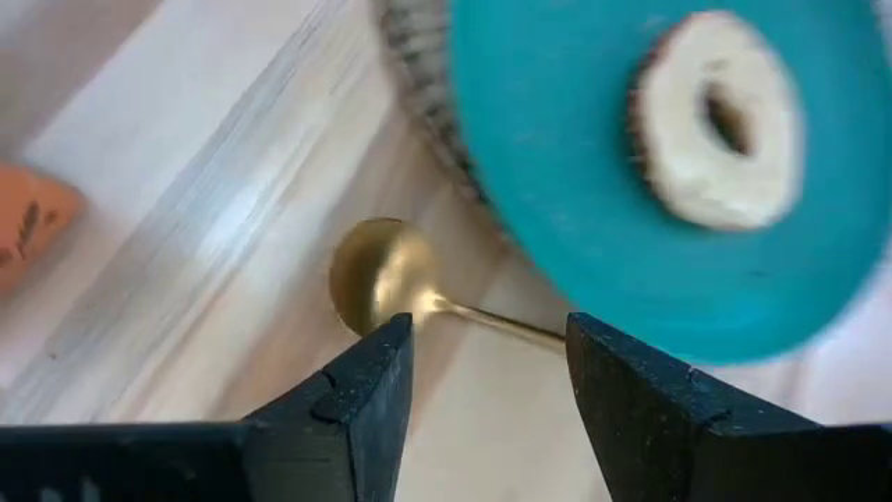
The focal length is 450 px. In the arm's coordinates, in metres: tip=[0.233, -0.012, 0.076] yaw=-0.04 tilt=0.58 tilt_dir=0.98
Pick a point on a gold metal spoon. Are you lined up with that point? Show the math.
Gold metal spoon: pixel (383, 276)
Spot straight below the gripper: (410, 327)
Error right in the image ≈ -0.016 m
Error up in the image ≈ 0.018 m
Image right, in the arm's axes = (cos(yaw), sin(yaw)) = (cos(-0.04), sin(-0.04)) = (0.999, -0.040)
Image up, in the arm's axes = (-sin(yaw), cos(yaw)) = (0.040, 0.999)
Move = error right * image right + error up * image up = -0.016 * (0.999, -0.040) + 0.018 * (0.040, 0.999) = (-0.015, 0.019) m
Goal = tip + move = (0.233, -0.012) + (-0.015, 0.019) = (0.218, 0.007) m
Distance to move = sqrt((-0.015)^2 + 0.019^2) = 0.024 m
Lined up (within 0.02 m)? 0.024 >= 0.02, so no
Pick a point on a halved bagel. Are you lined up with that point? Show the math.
Halved bagel: pixel (715, 119)
Spot straight below the gripper: (410, 327)
Error right in the image ≈ 0.135 m
Error up in the image ≈ 0.095 m
Image right, in the arm's axes = (cos(yaw), sin(yaw)) = (cos(-0.04), sin(-0.04)) = (0.999, -0.040)
Image up, in the arm's axes = (-sin(yaw), cos(yaw)) = (0.040, 0.999)
Move = error right * image right + error up * image up = 0.135 * (0.999, -0.040) + 0.095 * (0.040, 0.999) = (0.139, 0.090) m
Goal = tip + move = (0.233, -0.012) + (0.139, 0.090) = (0.372, 0.078) m
Distance to move = sqrt(0.139^2 + 0.090^2) = 0.166 m
Lined up (within 0.02 m)? 0.166 >= 0.02, so no
